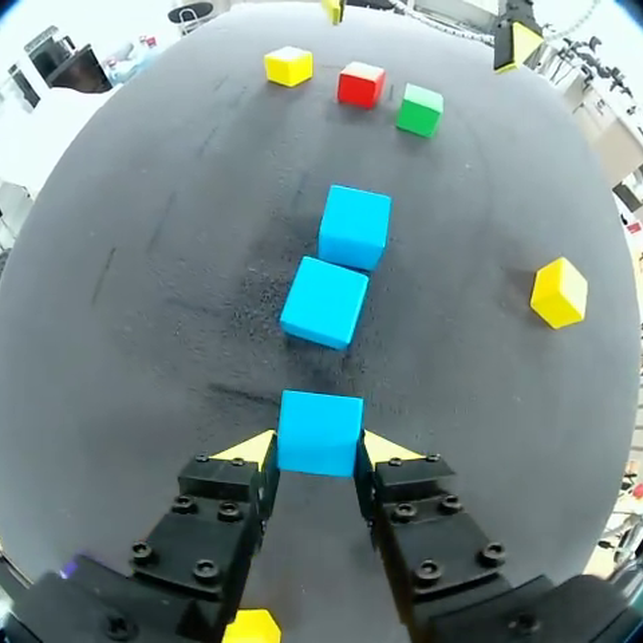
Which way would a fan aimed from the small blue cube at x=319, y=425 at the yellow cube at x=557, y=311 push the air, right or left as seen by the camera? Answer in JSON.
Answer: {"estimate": "right"}
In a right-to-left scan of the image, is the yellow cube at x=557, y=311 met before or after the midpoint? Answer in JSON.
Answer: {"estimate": "before"}
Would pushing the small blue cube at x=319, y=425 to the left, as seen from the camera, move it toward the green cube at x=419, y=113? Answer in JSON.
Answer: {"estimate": "no"}
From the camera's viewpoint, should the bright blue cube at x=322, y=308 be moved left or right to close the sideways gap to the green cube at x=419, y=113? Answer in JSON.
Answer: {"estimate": "right"}
